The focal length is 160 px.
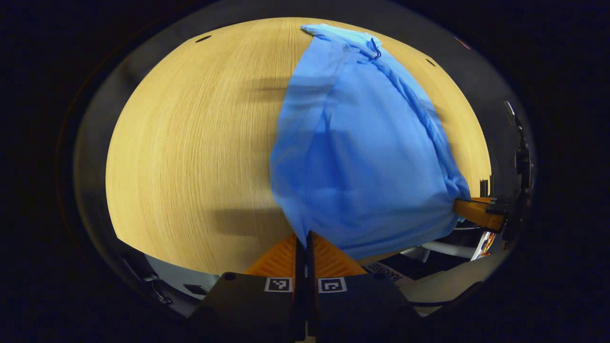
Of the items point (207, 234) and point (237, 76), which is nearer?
point (207, 234)

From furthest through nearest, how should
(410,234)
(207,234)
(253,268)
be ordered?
1. (410,234)
2. (207,234)
3. (253,268)

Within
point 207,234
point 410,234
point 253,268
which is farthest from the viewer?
point 410,234

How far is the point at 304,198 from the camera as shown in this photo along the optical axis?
0.471ft

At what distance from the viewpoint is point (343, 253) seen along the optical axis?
10.2 centimetres

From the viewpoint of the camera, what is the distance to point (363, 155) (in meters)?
0.16

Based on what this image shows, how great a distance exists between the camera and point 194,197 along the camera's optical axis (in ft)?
0.44

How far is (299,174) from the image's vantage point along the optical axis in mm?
147

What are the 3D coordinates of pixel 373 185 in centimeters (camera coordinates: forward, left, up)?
(15.3, -7.3, -1.6)

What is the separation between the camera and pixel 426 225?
152 mm

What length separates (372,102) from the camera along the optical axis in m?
0.17

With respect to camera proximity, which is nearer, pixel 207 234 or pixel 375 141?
pixel 207 234

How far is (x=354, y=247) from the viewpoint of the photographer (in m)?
0.14

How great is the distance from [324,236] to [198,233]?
140 millimetres

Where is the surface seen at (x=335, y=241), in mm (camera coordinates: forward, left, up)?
(138, -31, -80)

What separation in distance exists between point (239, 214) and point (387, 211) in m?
0.16

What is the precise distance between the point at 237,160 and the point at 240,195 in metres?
0.04

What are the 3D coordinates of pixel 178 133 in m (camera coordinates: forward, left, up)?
(0.141, 0.163, 0.058)

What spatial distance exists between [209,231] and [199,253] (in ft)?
0.14

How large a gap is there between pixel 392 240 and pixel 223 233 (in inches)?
7.70

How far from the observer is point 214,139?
0.481ft

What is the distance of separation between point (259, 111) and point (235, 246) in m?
0.17

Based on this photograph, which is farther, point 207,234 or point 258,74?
point 258,74
